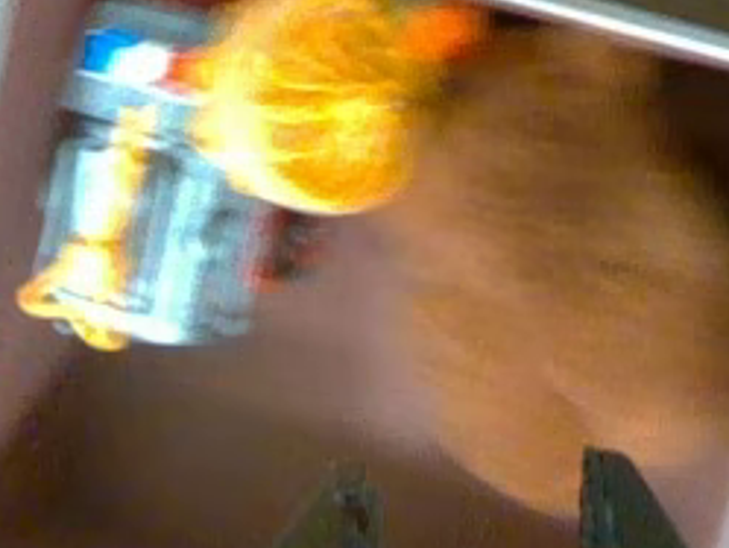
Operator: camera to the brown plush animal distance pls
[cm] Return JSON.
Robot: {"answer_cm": 19.5}
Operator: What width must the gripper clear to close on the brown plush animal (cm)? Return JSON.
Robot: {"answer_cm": 7.4}
